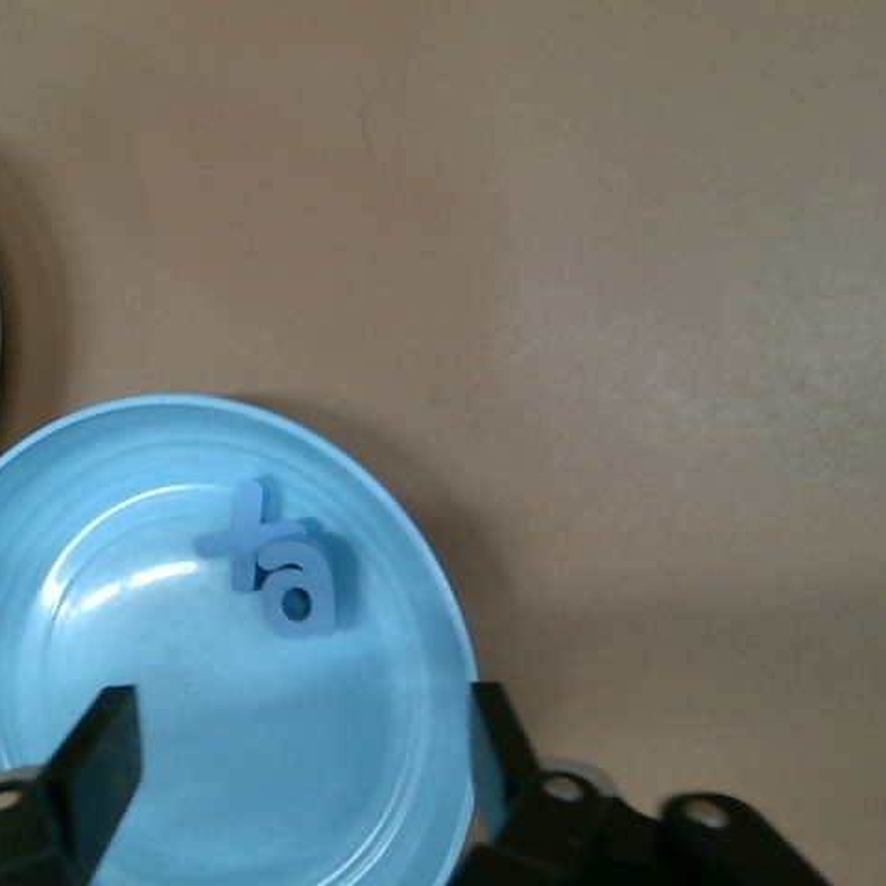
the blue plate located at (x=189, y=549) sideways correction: Left by 0.044 m.
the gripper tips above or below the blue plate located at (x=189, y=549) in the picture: Below.
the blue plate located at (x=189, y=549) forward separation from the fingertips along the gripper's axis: 0.086 m.
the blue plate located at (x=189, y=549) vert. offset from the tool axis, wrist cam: Up by 0.014 m.
